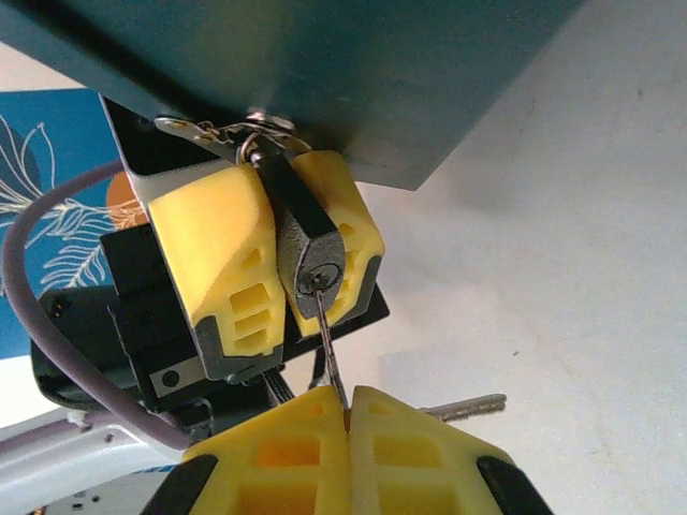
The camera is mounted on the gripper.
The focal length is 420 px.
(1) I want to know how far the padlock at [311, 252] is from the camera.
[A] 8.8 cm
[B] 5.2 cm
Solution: A
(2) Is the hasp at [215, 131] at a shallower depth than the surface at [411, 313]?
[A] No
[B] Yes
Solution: B
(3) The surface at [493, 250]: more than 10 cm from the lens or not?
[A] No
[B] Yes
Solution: B
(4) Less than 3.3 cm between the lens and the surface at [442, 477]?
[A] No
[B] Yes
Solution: A
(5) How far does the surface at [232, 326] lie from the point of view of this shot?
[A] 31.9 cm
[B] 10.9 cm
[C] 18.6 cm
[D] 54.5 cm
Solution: B
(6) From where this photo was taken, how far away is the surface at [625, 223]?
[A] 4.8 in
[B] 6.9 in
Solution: A
